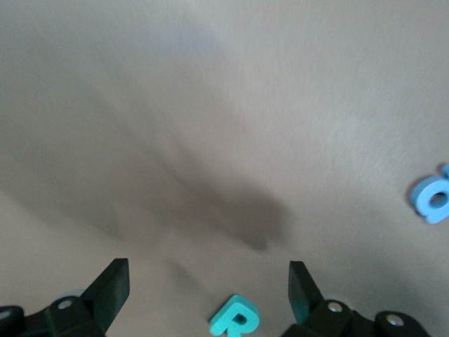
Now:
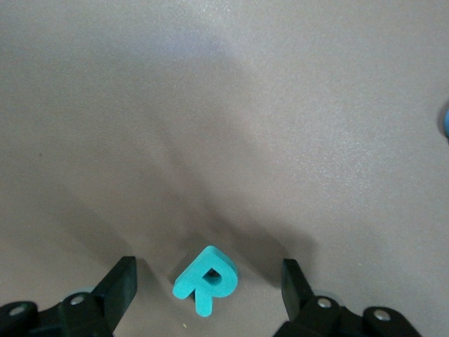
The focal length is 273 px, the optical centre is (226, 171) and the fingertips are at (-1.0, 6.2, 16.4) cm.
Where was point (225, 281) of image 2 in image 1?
[249, 321]
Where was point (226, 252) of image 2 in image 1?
[248, 299]
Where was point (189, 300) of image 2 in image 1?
[223, 336]
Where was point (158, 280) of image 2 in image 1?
[197, 320]
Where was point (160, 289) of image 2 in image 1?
[198, 329]
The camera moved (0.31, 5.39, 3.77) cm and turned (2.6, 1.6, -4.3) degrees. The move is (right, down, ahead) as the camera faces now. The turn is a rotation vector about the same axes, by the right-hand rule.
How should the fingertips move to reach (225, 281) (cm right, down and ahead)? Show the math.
Same point in image 1: (249, 321)
Lens distortion: small
Corrected for the turn = (249, 321) rotated by (-2.6, -1.6, 4.3) degrees = (230, 338)
Shift in y = 338 - 281 = 57 px
Pixels from centre = 338 - 171 = 167 px
Depth = (focal length * move down - pixels from centre * move ahead) / shift = (273 * 5.39 - 167 * 3.77) / 57 = (1471.47 - 629.59) / 57 = 841.88 / 57 = 14.8 cm
Right of the camera = (x - centre x) * depth / focal length = (225 - 226) * 14.8 / 273 = -0.1 cm
Down from the camera = (y - centre y) * depth / focal length = (281 - 171) * 14.8 / 273 = 6.0 cm
From the fingertips = (right, down, depth) - fingertips = (-0.1, 6.0, 14.8) - (-1.0, 6.2, 16.4) = (0.9, -0.2, -1.6) cm
Between the fingers? yes
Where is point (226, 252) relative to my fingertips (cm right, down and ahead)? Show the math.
Same point in image 1: (248, 299)
Lens distortion: small
Corrected for the turn = (248, 299) rotated by (-2.6, -1.6, 4.3) degrees = (230, 315)
Shift in y = 315 - 252 = 63 px
Pixels from centre = 315 - 171 = 144 px
Depth = (focal length * move down - pixels from centre * move ahead) / shift = (273 * 5.39 - 144 * 3.77) / 63 = (1471.47 - 542.88) / 63 = 928.59 / 63 = 14.7 cm
Right of the camera = (x - centre x) * depth / focal length = (226 - 226) * 14.7 / 273 = 0.0 cm
Down from the camera = (y - centre y) * depth / focal length = (252 - 171) * 14.7 / 273 = 4.4 cm
From the fingertips = (right, down, depth) - fingertips = (0.0, 4.4, 14.7) - (-1.0, 6.2, 16.4) = (1.0, -1.8, -1.7) cm
Between the fingers? no
